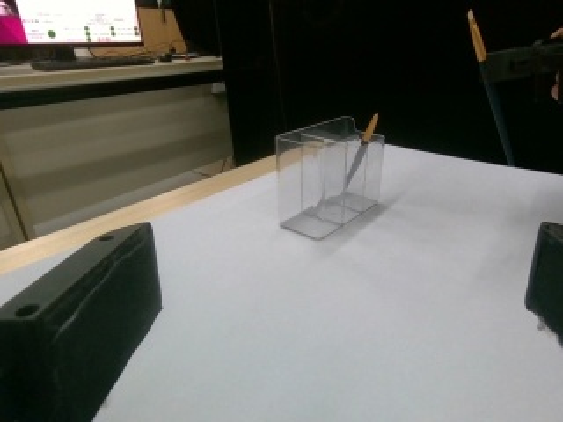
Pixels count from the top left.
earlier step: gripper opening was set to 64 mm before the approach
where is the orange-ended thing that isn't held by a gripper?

in the clear holder

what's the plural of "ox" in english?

oxen

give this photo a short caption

clear divided holder on a white tabletop

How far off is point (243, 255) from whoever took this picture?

about 361 mm

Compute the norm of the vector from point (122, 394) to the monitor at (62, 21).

about 1674 mm

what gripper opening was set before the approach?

64 mm

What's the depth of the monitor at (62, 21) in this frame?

about 1479 mm

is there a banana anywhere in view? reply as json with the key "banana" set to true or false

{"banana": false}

